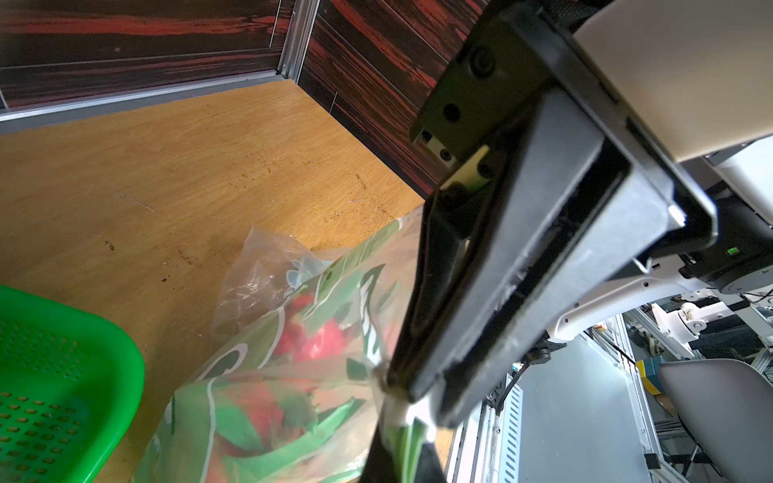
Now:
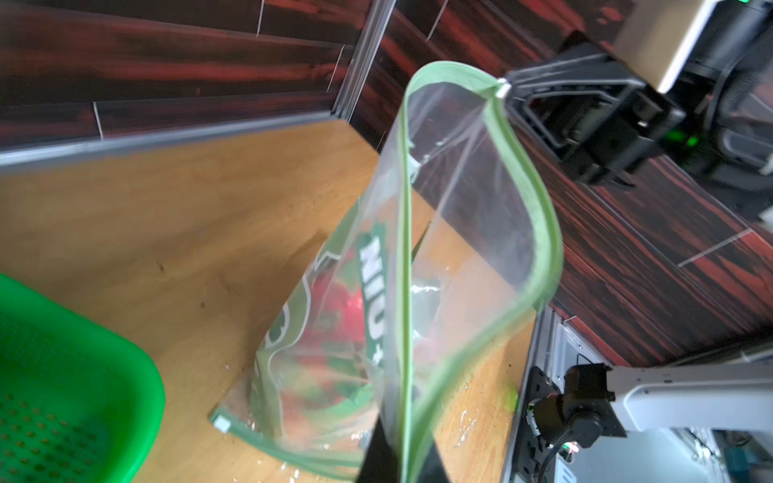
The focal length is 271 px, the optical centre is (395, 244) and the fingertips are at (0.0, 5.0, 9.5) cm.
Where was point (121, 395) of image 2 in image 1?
[98, 365]
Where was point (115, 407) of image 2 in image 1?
[95, 380]
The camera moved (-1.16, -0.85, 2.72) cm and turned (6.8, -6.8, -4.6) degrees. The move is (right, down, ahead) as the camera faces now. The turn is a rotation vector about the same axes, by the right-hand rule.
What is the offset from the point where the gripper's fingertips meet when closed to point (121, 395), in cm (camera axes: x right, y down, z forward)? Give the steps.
In image 1: (98, 365)
Lens distortion: small
With the camera's turn undone = (98, 365) rotated by (-6.8, 6.8, 4.6) degrees = (139, 367)
Parallax in y = 367 - 395 = -28 px
Pixels from centre = 367 - 244 = 123 px
Depth = (focal length × move down - pixels from centre × move ahead) / parallax = (271 × (-0.85) - 123 × 2.72) / (-28) = (-230.35 - 334.56) / (-28) = -564.91 / (-28) = 20.2 cm
Right of the camera ≈ -20.5 cm
Down from the camera ≈ 10.6 cm
Offset = (right, down, depth) - fingertips = (-20.5, 10.6, 20.2) - (0.0, 5.0, 9.5) = (-20.5, 5.6, 10.7) cm
Between the fingers? no
